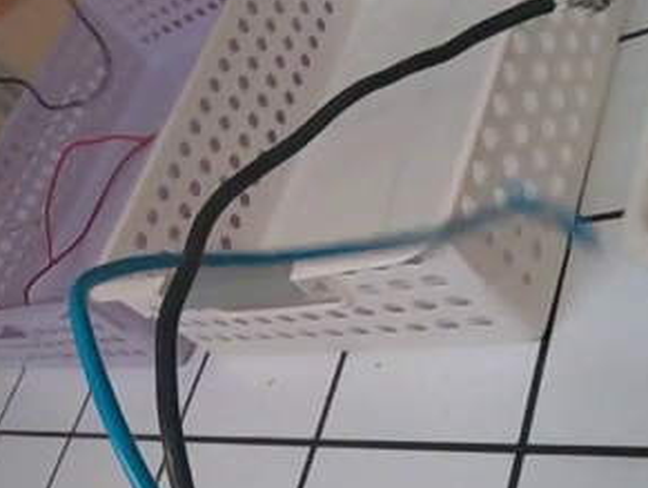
what is distance of the white basket @ (415, 76) to the camera
Round it. Not visible? Then just say 'missing'. -> 50 centimetres.
